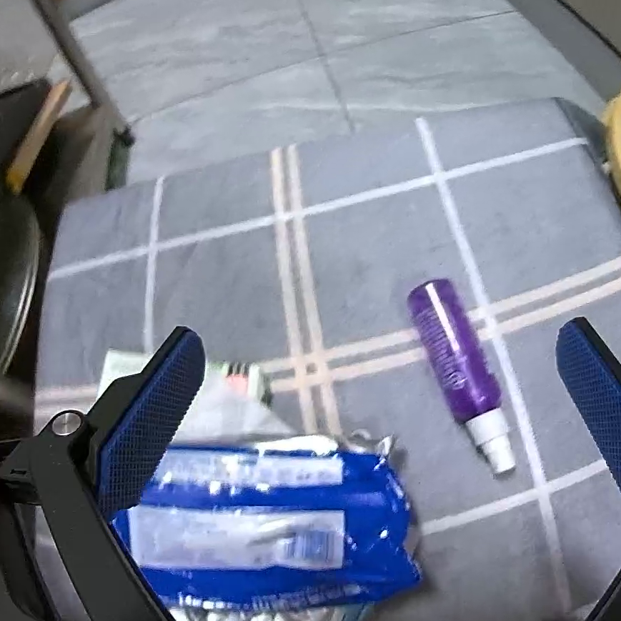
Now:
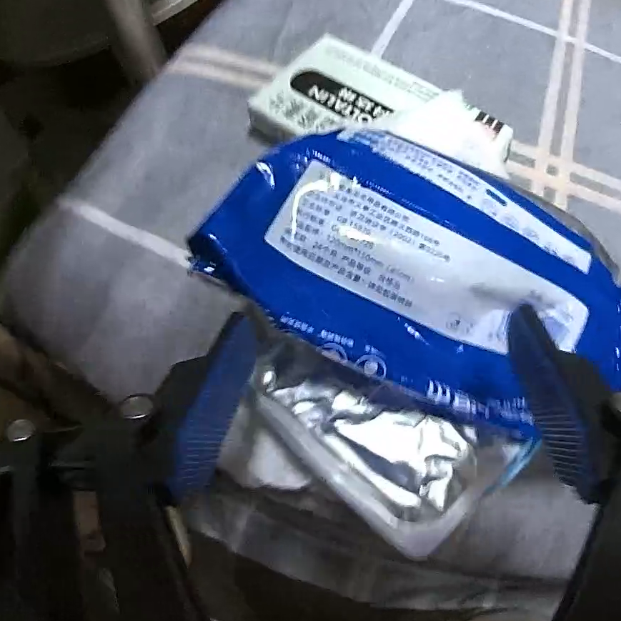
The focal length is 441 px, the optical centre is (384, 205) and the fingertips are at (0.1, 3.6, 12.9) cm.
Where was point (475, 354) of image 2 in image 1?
[280, 570]
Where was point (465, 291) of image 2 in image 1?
[247, 546]
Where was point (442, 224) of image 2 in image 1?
[214, 510]
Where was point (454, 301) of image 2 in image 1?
[246, 552]
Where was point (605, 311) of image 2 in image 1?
[366, 501]
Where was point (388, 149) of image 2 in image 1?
[166, 470]
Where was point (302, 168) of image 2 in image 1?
[126, 515]
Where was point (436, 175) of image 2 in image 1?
[200, 472]
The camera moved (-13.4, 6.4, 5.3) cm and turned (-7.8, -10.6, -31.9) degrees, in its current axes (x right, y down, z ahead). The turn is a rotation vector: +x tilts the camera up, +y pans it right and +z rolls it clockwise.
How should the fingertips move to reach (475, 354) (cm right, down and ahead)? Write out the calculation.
In image 1: (280, 570)
Lens distortion: too large to triangulate
Estimated depth ≈ 14.0 cm
Right of the camera ≈ 3.1 cm
Down from the camera ≈ 5.0 cm
Offset = (right, down, depth) − fingertips = (3.1, 5.0, 14.0) − (0.1, 3.6, 12.9) = (3.0, 1.4, 1.1) cm
Between the fingers? maybe
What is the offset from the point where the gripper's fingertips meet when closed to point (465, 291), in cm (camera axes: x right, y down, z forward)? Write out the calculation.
In image 1: (247, 546)
Lens distortion: too large to triangulate
Estimated depth ≈ 14.3 cm
Right of the camera = (x − centre x) × depth / focal length = (465 − 384) × 14.3 / 441 = 2.6 cm
Down from the camera = (y − centre y) × depth / focal length = (291 − 205) × 14.3 / 441 = 2.8 cm
Offset = (right, down, depth) − fingertips = (2.6, 2.8, 14.3) − (0.1, 3.6, 12.9) = (2.5, -0.8, 1.4) cm
Between the fingers? no
